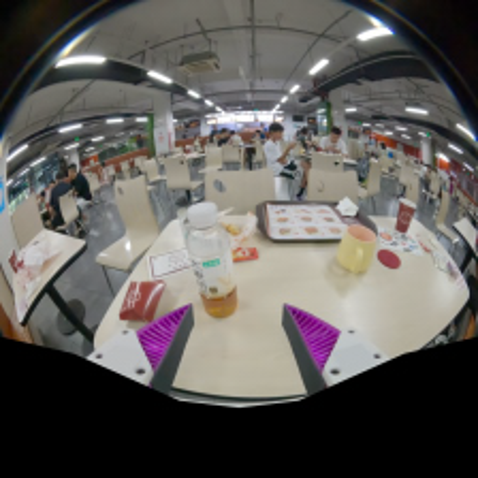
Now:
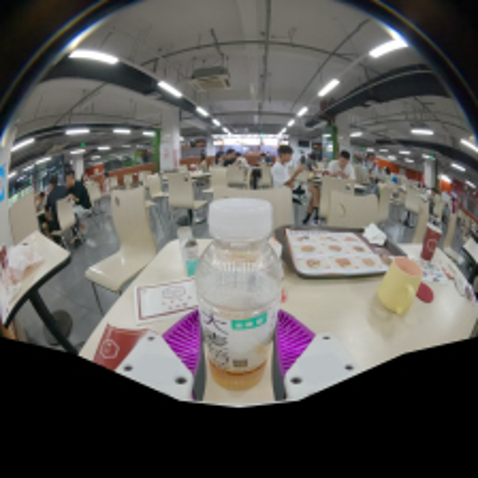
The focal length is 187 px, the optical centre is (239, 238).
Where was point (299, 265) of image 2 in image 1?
[273, 232]
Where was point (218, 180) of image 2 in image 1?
[213, 159]
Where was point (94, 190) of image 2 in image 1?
[93, 181]
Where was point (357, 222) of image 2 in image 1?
[335, 197]
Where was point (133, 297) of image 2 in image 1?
[146, 264]
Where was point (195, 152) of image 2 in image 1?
[189, 133]
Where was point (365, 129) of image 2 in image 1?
[360, 104]
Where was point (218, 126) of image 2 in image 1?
[211, 106]
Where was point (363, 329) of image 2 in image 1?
[318, 281]
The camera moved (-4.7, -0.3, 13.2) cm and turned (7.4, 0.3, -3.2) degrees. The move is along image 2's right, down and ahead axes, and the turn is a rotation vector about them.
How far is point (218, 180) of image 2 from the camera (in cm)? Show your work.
Match in image 1: (213, 159)
Lens distortion: too large to triangulate
Estimated depth ≈ 352.9 cm
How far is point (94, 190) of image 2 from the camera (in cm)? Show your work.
Match in image 1: (93, 181)
Lens distortion: too large to triangulate
Estimated depth ≈ 353.7 cm
